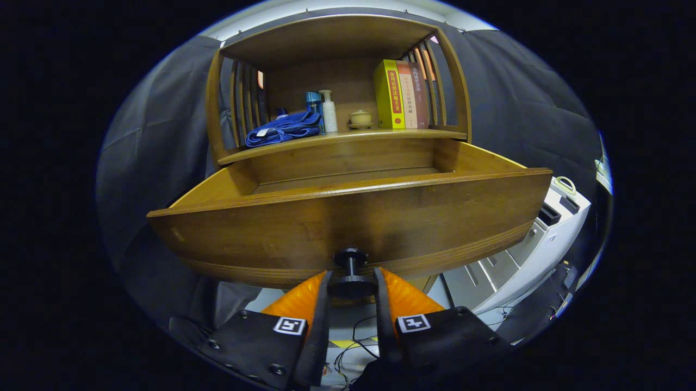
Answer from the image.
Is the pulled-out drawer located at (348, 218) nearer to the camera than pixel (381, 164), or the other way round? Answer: pulled-out drawer located at (348, 218)
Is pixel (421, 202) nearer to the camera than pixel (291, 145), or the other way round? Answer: pixel (421, 202)
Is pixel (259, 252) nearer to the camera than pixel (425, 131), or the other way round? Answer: pixel (259, 252)
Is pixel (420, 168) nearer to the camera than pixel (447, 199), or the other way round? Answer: pixel (447, 199)
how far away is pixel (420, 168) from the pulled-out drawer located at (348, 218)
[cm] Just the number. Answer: 39.1
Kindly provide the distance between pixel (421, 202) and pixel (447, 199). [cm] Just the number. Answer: 2.3
